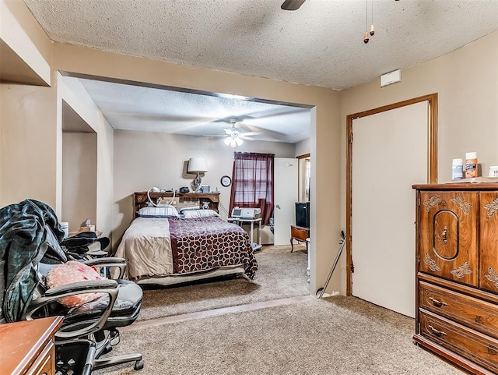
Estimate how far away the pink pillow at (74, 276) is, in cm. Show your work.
Edges: (45, 279), (103, 279)
True size ~ 34.0 cm
Apparent size = 103 - 45 = 58 px
Focal length ~ 270 px
Depth = focal length * true size / apparent size = 270 * 34.0 / 58 = 158.3 cm
